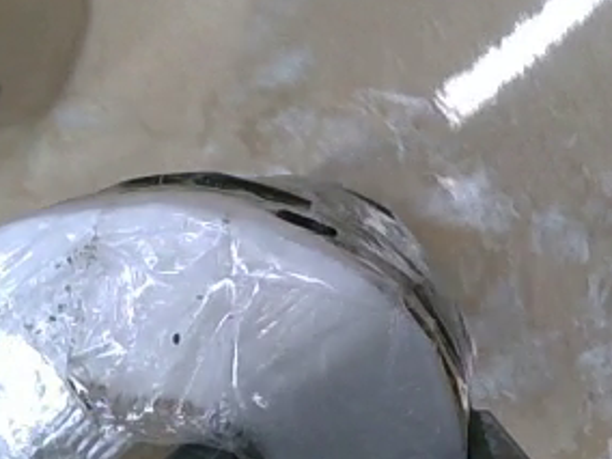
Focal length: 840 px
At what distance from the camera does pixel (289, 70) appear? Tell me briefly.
Its depth is about 27.6 centimetres.
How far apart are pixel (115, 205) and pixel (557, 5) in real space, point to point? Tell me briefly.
Best guess: 17.8 centimetres.
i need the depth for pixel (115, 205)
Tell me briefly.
11.9 centimetres from the camera.
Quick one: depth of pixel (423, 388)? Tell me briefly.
Depth: 11.3 centimetres.
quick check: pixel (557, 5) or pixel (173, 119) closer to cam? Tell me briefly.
Pixel (557, 5) is nearer the lens.
